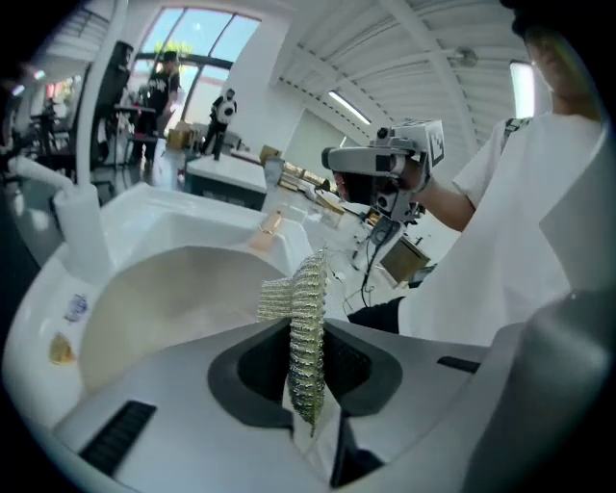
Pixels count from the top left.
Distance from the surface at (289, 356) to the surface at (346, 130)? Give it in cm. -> ~580.0 cm
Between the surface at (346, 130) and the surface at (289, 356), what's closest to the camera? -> The surface at (289, 356)
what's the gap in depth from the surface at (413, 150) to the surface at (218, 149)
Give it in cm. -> ~61.7 cm
